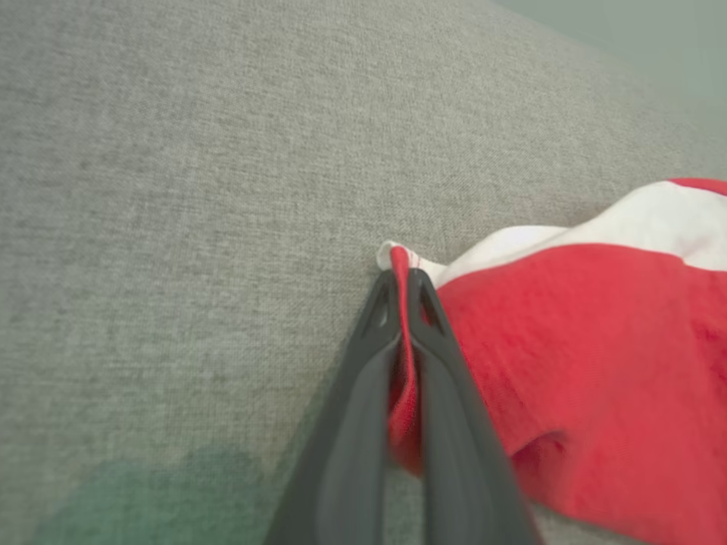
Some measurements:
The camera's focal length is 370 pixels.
closer to camera (pixel 555,95 vs pixel 700,510):
pixel 700,510
closer to camera (pixel 466,76 vs pixel 295,150):
pixel 295,150
closer to camera (pixel 337,153 vs pixel 679,163):
pixel 337,153
pixel 14,26 range from camera (metres):
0.105
measured distance pixel 466,76 to pixel 700,510 (metres):
0.183
estimated 3D distance, pixel 295,150 to pixel 679,163 (metres):
0.232
